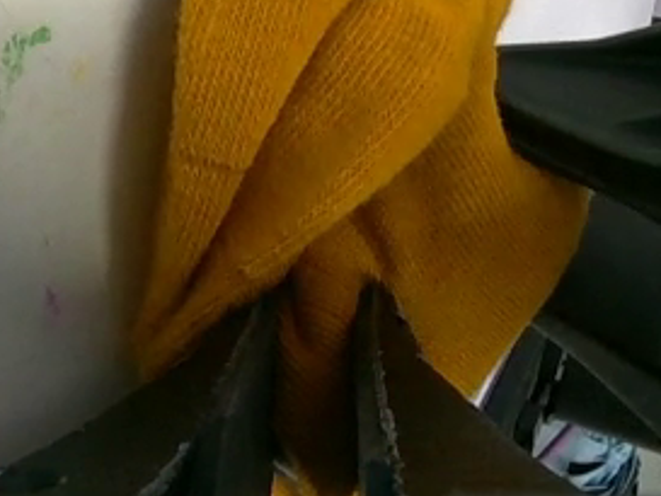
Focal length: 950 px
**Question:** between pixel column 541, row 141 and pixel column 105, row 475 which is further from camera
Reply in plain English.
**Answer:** Looks like pixel column 541, row 141.

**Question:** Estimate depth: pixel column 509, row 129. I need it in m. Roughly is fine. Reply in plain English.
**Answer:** Approximately 0.15 m.

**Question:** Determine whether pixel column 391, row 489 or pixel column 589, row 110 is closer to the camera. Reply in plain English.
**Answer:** That's pixel column 391, row 489.

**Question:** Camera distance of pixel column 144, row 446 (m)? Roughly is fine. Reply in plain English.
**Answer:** I'd estimate 0.08 m.

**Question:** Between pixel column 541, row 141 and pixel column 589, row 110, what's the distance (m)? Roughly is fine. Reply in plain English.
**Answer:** Estimated: 0.01 m.

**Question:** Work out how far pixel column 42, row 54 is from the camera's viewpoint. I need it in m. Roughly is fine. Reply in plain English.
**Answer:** It's about 0.09 m away.

